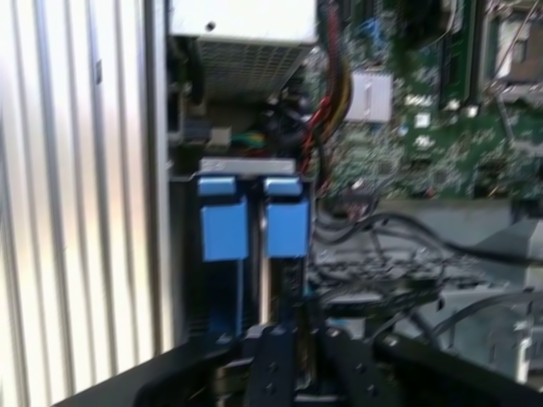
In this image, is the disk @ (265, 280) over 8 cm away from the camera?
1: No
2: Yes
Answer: 2
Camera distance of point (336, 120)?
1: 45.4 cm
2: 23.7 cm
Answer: 2
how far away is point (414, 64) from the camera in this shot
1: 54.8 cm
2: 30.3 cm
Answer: 2
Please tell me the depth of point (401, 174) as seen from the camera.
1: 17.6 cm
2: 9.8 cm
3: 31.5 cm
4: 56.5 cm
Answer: 3
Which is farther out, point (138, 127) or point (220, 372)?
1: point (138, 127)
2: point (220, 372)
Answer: 1
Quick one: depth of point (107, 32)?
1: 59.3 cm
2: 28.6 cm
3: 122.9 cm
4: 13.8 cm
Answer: 2
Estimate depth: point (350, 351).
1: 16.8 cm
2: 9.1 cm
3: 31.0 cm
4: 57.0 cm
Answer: 2
